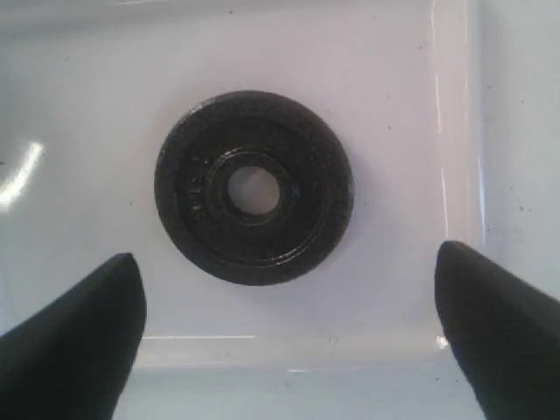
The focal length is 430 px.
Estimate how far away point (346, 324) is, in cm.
21.9
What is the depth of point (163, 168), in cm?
20.3
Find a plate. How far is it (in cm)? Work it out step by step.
Position in the image: (311, 222)
Endpoints: (154, 188), (353, 188)
Apparent size = 353 − 154 = 199 px
Real size ≈ 9.3 cm
Distance from the camera = focal length × real size / apparent size = 430 × 9.3 / 199 = 20.1 cm
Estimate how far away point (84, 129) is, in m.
0.219
